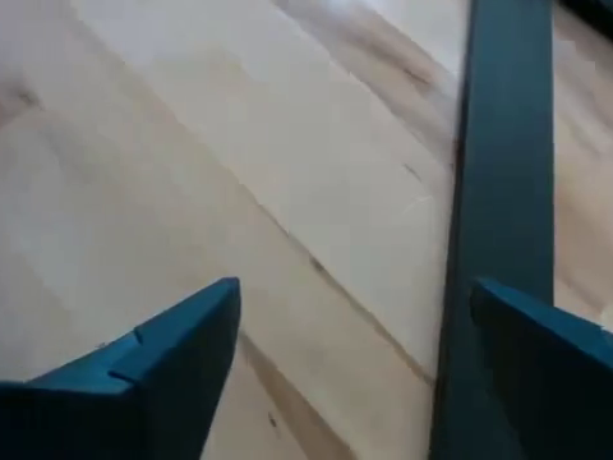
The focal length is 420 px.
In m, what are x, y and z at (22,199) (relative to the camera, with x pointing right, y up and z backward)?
(-0.128, 0.014, -0.194)

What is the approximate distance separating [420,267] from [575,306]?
7.8 centimetres

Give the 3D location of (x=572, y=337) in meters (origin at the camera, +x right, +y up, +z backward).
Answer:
(0.046, -0.019, -0.070)

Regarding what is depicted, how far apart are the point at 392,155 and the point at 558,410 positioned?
0.522 feet

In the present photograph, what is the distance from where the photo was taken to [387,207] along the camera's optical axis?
205mm

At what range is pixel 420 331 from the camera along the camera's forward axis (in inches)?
7.39

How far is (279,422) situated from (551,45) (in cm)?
25.2

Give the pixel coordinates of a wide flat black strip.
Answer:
[507, 152]

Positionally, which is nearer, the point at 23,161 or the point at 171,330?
the point at 171,330

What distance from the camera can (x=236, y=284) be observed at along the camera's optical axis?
0.105 metres

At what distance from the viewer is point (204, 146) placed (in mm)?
208

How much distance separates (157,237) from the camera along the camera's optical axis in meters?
0.193

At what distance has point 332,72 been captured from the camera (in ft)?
0.746

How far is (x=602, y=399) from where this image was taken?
6.2cm

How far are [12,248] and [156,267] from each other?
62 millimetres

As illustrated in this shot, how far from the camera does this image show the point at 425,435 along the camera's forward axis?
17.5cm

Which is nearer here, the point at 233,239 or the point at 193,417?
the point at 193,417
